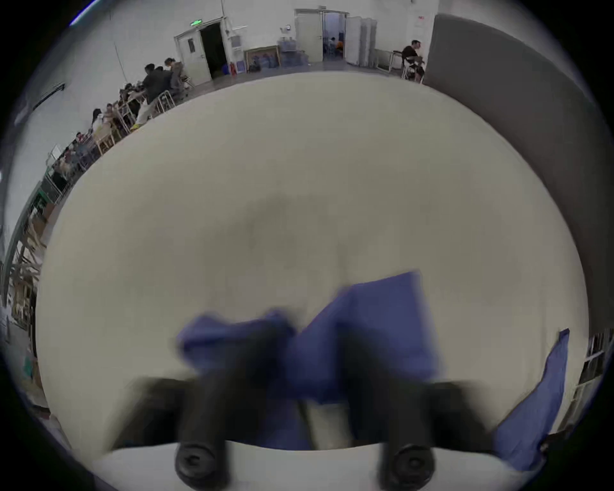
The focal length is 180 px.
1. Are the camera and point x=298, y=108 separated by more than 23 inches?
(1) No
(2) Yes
1
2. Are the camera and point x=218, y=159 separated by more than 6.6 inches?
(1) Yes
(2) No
1
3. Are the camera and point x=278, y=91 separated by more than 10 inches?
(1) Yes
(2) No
1
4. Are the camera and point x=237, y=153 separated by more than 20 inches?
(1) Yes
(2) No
2
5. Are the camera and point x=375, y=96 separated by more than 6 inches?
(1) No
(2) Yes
2
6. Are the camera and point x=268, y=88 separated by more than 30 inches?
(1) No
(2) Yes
1
